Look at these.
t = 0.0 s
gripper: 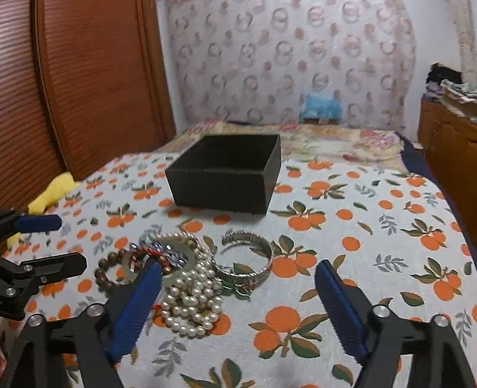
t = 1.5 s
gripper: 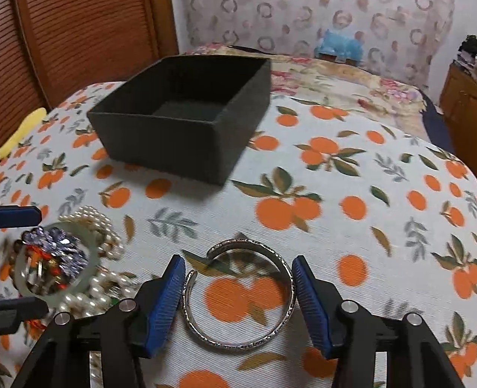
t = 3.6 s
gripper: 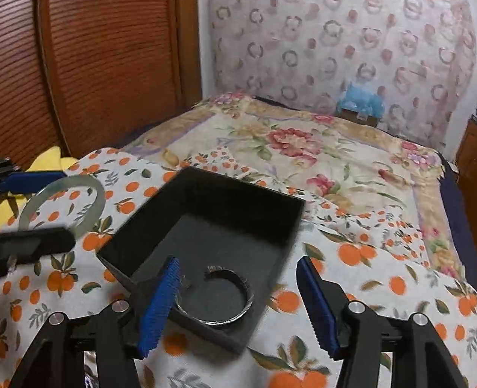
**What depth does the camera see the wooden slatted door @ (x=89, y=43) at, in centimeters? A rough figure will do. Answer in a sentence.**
It's about 63 cm away.

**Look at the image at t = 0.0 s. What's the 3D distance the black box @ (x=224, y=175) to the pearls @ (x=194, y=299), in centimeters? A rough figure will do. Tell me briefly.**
Roughly 14 cm in a straight line.

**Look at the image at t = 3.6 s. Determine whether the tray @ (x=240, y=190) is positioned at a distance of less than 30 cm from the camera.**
yes

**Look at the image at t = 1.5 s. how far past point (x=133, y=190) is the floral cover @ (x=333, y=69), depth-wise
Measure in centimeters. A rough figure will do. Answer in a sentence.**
The floral cover @ (x=333, y=69) sits 85 cm further back.

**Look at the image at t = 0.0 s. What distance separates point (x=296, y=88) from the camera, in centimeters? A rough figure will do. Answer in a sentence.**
The camera is 191 cm from point (x=296, y=88).

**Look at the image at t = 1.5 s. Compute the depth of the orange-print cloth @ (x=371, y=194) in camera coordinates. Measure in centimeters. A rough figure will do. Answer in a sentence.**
I'd estimate 16 cm.

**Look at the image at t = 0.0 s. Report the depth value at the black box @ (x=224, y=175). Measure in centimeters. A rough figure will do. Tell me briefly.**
Around 26 cm.

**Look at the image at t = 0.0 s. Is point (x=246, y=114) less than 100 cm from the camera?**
no

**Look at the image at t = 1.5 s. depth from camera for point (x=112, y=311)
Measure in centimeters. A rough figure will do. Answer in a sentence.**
Its depth is about 7 cm.

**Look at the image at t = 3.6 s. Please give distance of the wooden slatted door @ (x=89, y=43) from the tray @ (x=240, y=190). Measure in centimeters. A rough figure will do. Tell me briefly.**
Roughly 93 cm.

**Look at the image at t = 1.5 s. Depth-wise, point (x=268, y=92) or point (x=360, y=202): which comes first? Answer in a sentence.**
Point (x=360, y=202) sits closer.

